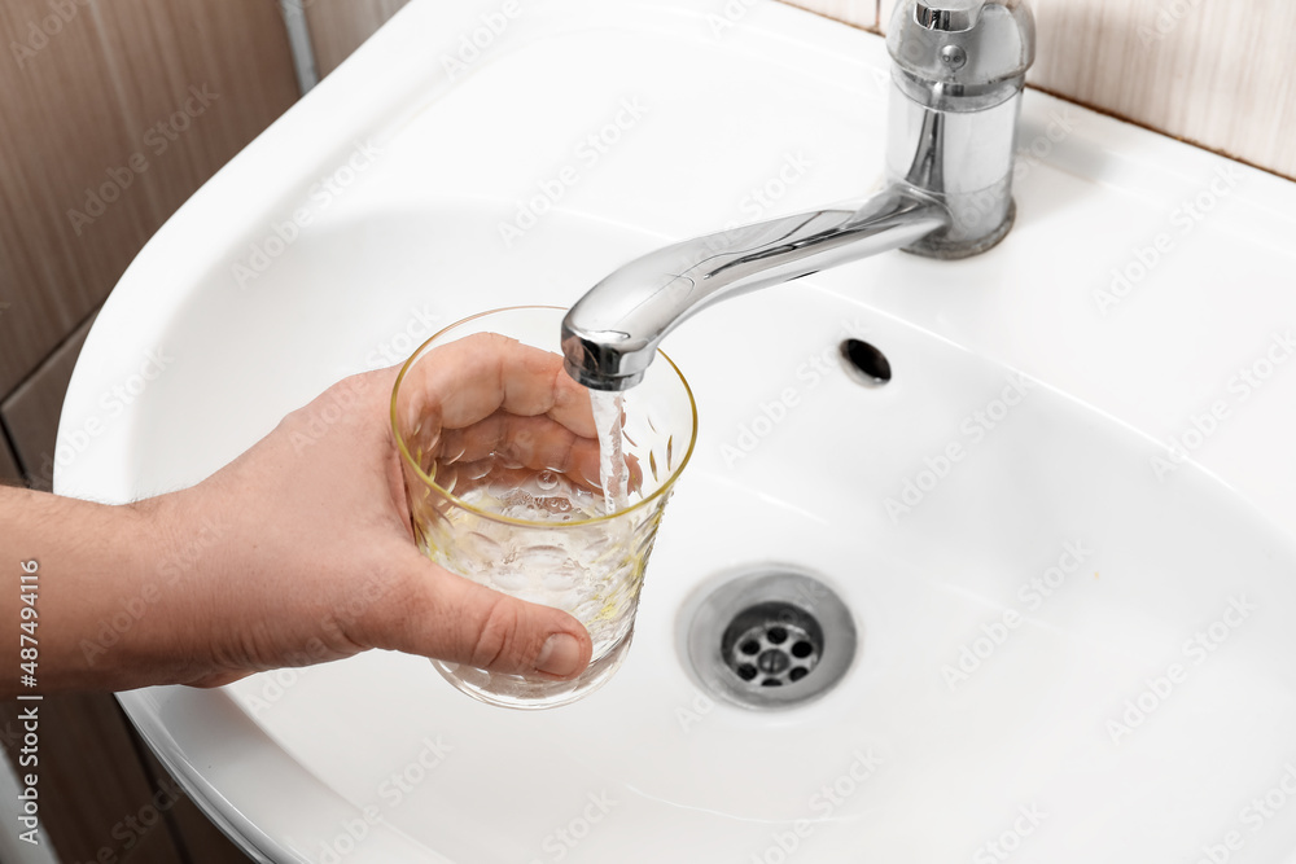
I want to know how far the clear glass tumbler at (535, 481) is from the sink drain at (769, 639).
12.0 centimeters
Depth estimate for the sink drain at (769, 639), please.
71.0 centimeters
Find the distance between the faucet spout at (726, 272) and the camera.
58.7 centimeters
What is the distance between the camera and the faucet base at (963, 246)?
68.0 centimeters
Quick one: depth of the clear glass tumbler at (535, 481)?
64.0 centimeters
how far away is the point at (312, 604) from the camera in this shot
56.9 centimeters
